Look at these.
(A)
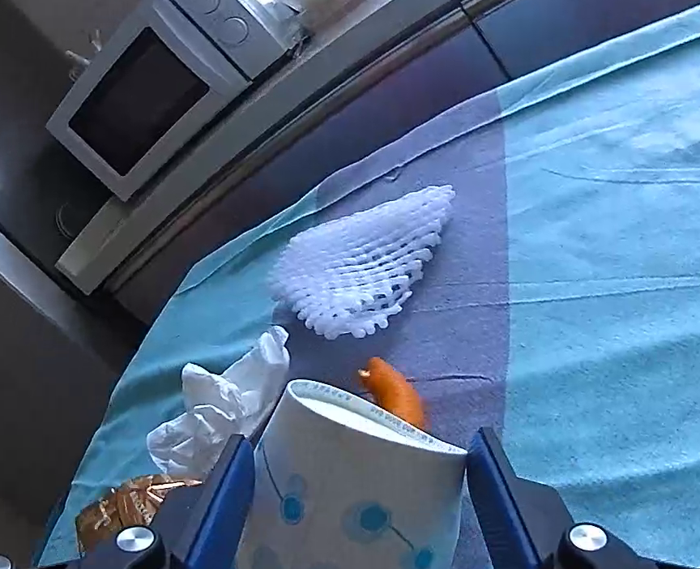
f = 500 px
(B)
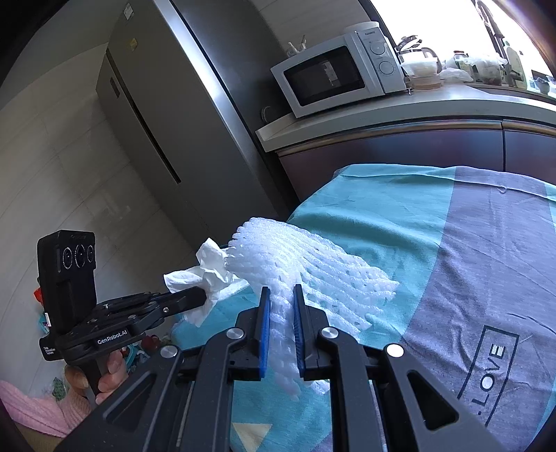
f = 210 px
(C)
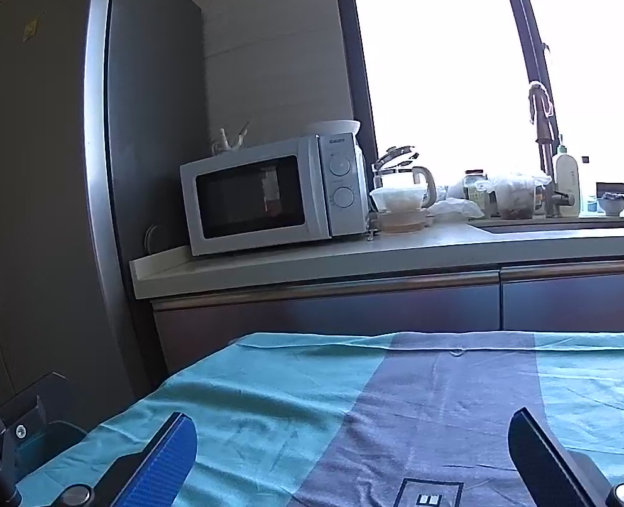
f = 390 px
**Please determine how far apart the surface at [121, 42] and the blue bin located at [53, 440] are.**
Roughly 88.9cm

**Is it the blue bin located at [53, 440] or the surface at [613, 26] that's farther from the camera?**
The surface at [613, 26]

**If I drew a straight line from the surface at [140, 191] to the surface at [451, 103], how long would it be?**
Roughly 106.2cm

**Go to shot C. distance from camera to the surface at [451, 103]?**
Roughly 126.3cm

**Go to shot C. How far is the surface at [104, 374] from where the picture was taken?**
Roughly 75.3cm

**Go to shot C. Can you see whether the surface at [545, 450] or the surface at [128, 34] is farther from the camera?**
The surface at [128, 34]

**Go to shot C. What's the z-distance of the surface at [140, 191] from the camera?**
Roughly 88.9cm

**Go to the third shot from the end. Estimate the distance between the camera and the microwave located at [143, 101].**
Roughly 81.9cm

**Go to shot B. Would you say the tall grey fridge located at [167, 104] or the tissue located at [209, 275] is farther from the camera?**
The tall grey fridge

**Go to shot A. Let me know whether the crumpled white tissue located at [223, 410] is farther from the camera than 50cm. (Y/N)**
N

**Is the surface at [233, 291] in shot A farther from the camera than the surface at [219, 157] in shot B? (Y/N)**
N

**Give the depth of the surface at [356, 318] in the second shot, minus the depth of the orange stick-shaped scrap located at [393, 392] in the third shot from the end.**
-5.7cm

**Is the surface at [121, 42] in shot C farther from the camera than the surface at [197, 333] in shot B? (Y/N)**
Y

